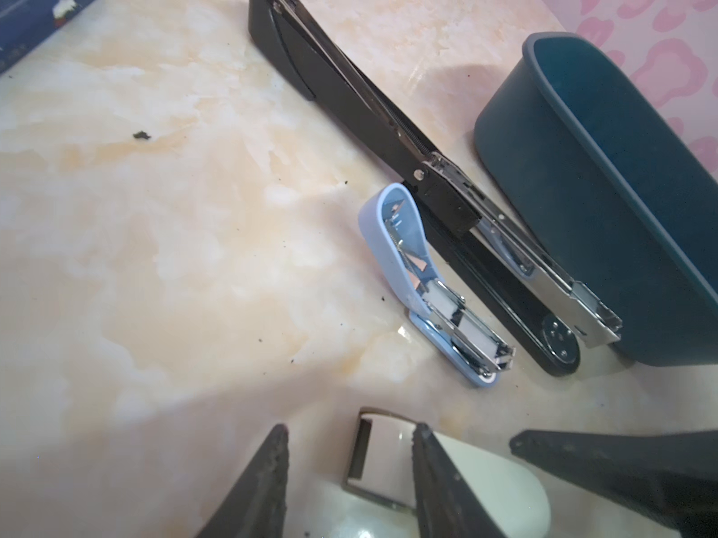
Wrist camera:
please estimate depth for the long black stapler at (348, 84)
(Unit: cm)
17.2

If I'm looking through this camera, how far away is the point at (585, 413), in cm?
18.9

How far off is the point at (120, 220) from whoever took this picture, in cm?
11.9

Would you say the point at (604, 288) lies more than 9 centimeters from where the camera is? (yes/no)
Yes

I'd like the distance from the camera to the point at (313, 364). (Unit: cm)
13.0

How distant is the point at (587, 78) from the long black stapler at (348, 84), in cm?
25.2

